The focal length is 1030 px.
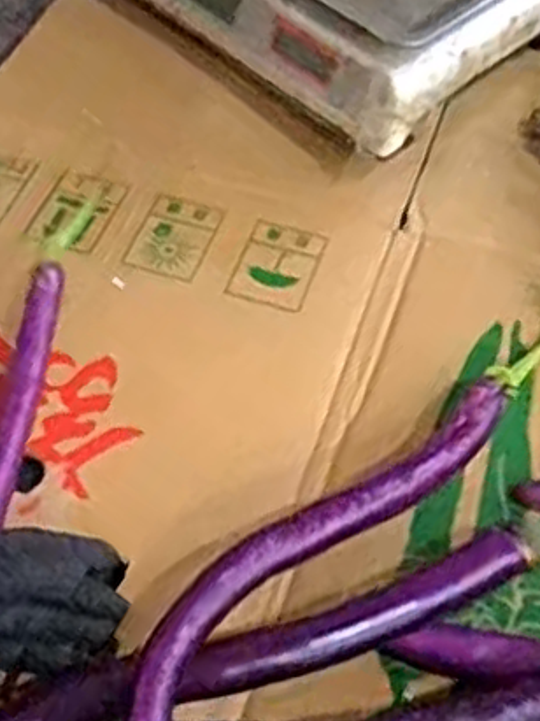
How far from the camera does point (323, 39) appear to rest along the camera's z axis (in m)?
0.64

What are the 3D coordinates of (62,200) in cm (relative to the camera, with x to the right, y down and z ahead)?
(-13.5, -10.4, 66.6)

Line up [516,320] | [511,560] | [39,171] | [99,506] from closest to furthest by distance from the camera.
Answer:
[511,560] < [99,506] < [516,320] < [39,171]

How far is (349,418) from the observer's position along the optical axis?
58.3 centimetres

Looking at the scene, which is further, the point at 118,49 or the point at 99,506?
the point at 118,49

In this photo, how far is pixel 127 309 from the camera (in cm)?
62.0

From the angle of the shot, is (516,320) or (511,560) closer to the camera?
(511,560)

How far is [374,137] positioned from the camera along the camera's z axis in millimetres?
633

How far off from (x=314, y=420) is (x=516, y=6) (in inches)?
11.87

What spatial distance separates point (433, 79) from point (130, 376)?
25.7 cm

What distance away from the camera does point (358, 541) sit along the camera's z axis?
53.9cm

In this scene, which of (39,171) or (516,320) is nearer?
(516,320)

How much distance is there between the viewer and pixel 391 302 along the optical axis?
625 millimetres

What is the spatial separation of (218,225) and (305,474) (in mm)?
183

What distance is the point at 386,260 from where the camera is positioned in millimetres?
641

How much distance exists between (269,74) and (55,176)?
157 mm

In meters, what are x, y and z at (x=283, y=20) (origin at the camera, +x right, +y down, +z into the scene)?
(0.009, -0.221, 0.661)

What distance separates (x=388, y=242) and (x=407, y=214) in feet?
0.09

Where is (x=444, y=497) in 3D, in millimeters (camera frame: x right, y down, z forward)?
(92, 72, 549)

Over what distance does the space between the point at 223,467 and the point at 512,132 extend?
31.8 cm

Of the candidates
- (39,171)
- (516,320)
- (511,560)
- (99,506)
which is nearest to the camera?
(511,560)

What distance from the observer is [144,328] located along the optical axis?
24.09 inches

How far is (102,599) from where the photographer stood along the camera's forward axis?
0.51 m
